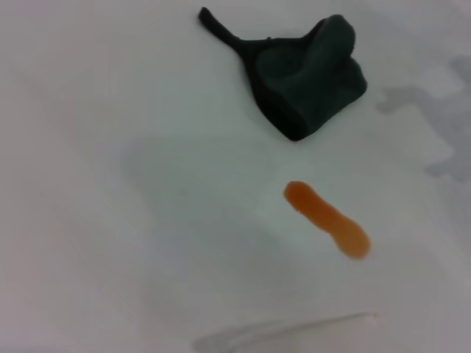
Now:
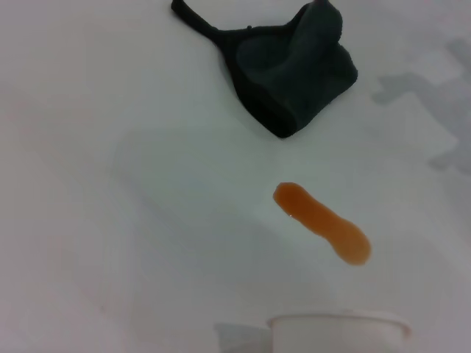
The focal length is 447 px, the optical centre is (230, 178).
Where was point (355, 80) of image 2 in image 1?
[365, 91]
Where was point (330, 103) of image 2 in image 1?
[339, 111]
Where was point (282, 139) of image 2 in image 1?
[294, 142]
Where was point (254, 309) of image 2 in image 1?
[263, 291]
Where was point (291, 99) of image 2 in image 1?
[304, 106]
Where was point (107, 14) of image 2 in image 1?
[140, 21]
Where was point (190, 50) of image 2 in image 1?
[214, 57]
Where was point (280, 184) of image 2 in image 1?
[290, 182]
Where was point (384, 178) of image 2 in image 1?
[386, 182]
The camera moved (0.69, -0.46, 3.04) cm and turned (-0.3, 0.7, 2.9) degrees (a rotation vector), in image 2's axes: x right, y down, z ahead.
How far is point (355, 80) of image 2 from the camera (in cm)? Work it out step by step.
In image 1: (365, 91)
Lens distortion: small
Corrected for the turn = (365, 91) rotated by (0.3, -0.7, -2.9) degrees = (355, 82)
Parallax in y = 82 − 80 = 2 px, too small to triangulate
Depth ≈ 36.8 cm
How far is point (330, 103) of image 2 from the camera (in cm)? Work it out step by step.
In image 1: (339, 111)
Lens distortion: small
Corrected for the turn = (339, 111) rotated by (0.3, -0.7, -2.9) degrees = (330, 104)
Parallax in y = 104 − 103 = 1 px, too small to triangulate
Depth ≈ 35.3 cm
